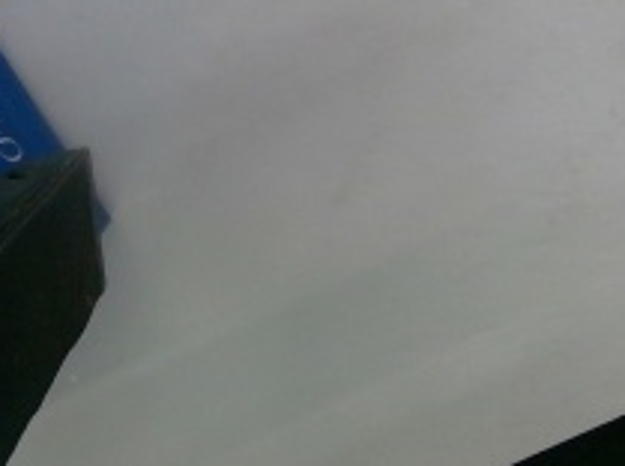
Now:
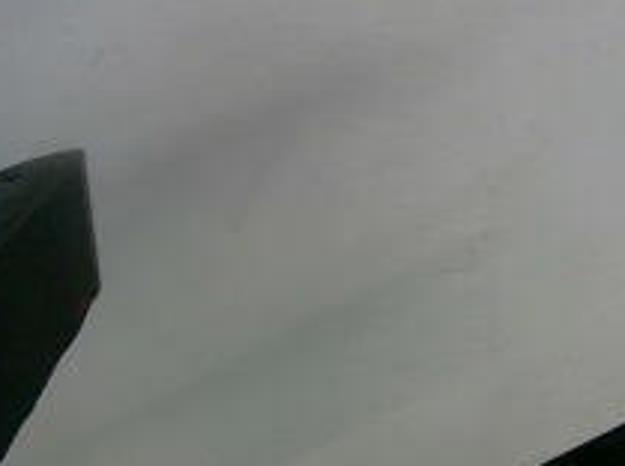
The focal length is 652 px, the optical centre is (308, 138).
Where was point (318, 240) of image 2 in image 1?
[412, 214]
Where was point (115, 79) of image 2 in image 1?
[234, 73]
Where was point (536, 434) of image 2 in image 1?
[611, 391]
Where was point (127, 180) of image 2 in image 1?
[244, 162]
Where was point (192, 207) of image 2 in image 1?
[301, 185]
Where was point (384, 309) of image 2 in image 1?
[471, 275]
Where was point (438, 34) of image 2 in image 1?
[525, 26]
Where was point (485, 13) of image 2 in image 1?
[570, 5]
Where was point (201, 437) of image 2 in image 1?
[307, 386]
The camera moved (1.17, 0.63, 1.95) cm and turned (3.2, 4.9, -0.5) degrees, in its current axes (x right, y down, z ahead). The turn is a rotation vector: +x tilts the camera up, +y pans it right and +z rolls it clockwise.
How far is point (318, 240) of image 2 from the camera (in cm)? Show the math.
In image 1: (412, 214)
Lens distortion: small
With the camera's turn undone = (412, 214) rotated by (-3.2, -4.9, 0.5) degrees = (355, 251)
Disparity in x = 355 − 318 = 37 px
Pixels from centre = 355 − 308 = 47 px
Depth = (focal length × move right − pixels from centre × move ahead) ÷ disparity = (652 × 1.17 − 47 × 1.95) ÷ 37 = (762.84 − 91.65) ÷ 37 = 671.19 ÷ 37 = 18.1 cm
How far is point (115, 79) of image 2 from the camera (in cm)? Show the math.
In image 1: (234, 73)
Lens distortion: small
With the camera's turn undone = (234, 73) rotated by (-3.2, -4.9, 0.5) degrees = (178, 108)
Disparity in x = 178 − 115 = 63 px
Pixels from centre = 178 − 308 = -130 px
Depth = (focal length × move right − pixels from centre × move ahead) ÷ disparity = (652 × 1.17 − (-130) × 1.95) ÷ 63 = (762.84 − (-253.5)) ÷ 63 = 1016.34 ÷ 63 = 16.1 cm
